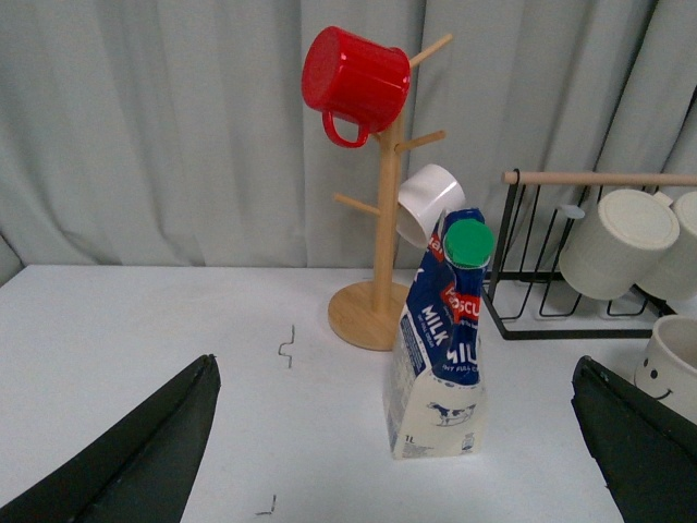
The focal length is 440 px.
Q1. To photograph it on a seamless paper sweep, which of the green cap at 468,236 or the cup would need the shorter sheet?
[A] the cup
[B] the green cap
A1. [B] the green cap

Q2. If you sort the cup and the green cap at 468,236 by x ascending, which is at index 0, the cup or the green cap at 468,236?
[A] the green cap
[B] the cup
A2. [B] the cup

Q3. If only a small patch of counter is free, is the green cap at 468,236 the better one to put there rather than the cup?
[A] no
[B] yes
A3. [B] yes

Q4. Suppose a tracker confused the two and placed the cup at the green cap at 468,236's location. In the image, is its error toward the left or right?
[A] left
[B] right
A4. [B] right

